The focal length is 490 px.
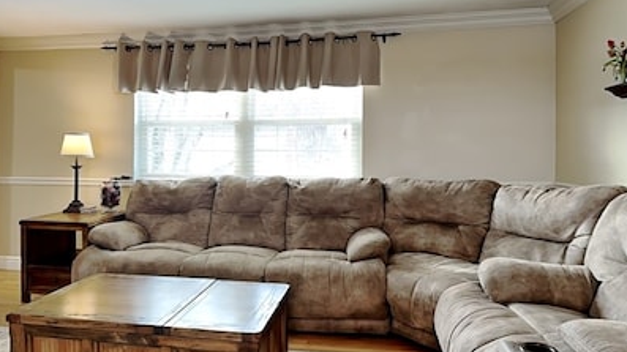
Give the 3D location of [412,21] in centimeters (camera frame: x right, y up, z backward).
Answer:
(83, 130, -415)

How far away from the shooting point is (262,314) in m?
2.18

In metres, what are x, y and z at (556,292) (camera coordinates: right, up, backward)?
(1.15, -0.55, -2.42)

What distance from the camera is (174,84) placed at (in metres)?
4.36

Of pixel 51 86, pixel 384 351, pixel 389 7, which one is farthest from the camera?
pixel 51 86

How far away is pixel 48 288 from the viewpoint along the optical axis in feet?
12.0

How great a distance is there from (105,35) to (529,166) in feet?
13.1

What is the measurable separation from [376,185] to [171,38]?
2.30 metres

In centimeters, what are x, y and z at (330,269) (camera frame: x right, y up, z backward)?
(11, -61, -322)

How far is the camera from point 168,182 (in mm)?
4278

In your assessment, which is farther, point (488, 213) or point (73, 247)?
point (73, 247)

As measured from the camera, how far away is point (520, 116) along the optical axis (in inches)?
163

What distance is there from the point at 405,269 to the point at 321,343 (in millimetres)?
715

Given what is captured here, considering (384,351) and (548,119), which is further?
(548,119)

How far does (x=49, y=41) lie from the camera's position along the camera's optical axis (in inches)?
182

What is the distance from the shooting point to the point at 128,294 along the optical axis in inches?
96.3

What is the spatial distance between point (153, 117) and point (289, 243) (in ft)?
6.24

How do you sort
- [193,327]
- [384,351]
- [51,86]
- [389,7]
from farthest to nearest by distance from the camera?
1. [51,86]
2. [389,7]
3. [384,351]
4. [193,327]

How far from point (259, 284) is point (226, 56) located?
7.63ft

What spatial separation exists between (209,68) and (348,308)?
244cm

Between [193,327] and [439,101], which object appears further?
[439,101]

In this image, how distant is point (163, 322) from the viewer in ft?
6.66

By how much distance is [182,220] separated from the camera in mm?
3942
